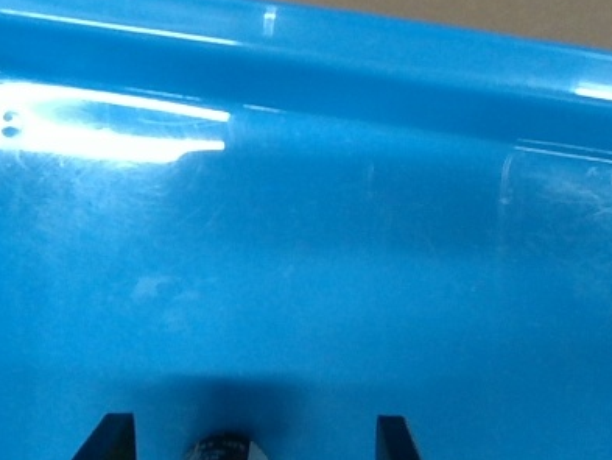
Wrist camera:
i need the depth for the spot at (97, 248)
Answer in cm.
Roughly 18.2 cm.

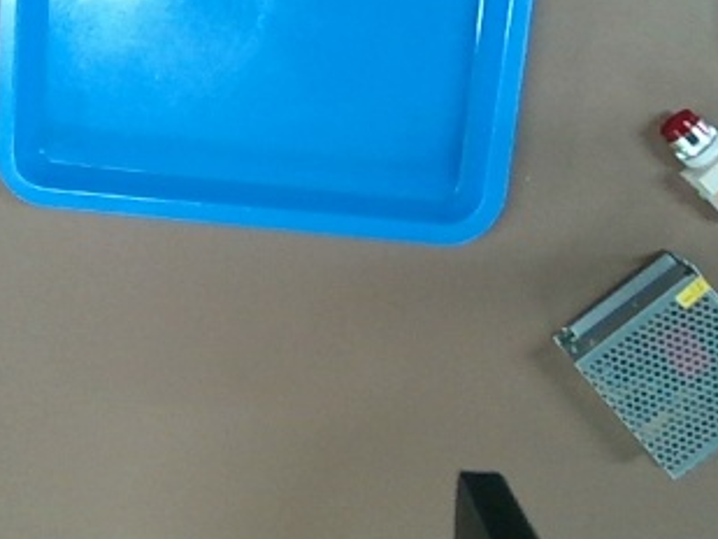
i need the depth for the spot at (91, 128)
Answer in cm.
Roughly 58.6 cm.

